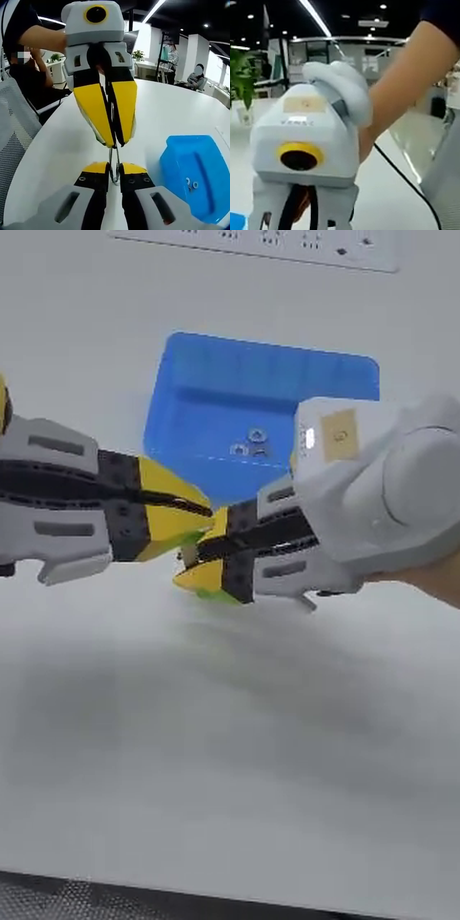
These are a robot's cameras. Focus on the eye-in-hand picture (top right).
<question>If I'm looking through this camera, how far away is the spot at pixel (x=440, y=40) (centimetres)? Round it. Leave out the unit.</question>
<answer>26</answer>
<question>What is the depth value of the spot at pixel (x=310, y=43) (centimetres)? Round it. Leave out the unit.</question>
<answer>556</answer>
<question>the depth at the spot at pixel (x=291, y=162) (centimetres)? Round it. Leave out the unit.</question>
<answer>13</answer>
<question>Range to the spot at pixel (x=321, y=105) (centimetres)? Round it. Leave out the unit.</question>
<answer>13</answer>
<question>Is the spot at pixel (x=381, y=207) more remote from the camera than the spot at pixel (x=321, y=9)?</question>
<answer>No</answer>
